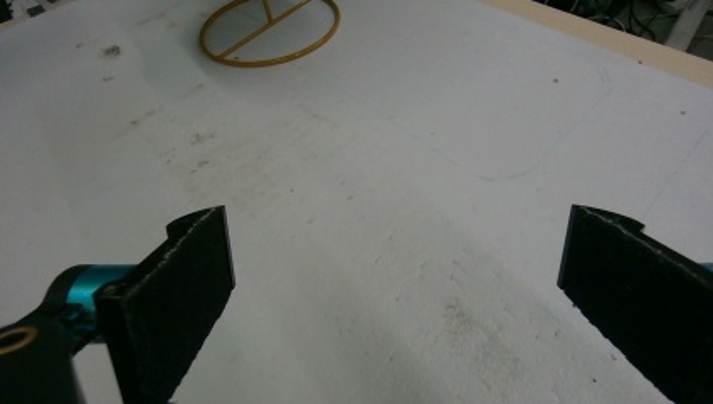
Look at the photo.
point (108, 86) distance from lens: 37 centimetres
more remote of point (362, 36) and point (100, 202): point (362, 36)
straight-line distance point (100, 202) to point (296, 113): 17 centimetres
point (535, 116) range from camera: 28 centimetres
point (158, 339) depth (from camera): 7 centimetres
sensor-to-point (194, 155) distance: 29 centimetres
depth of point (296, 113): 31 centimetres
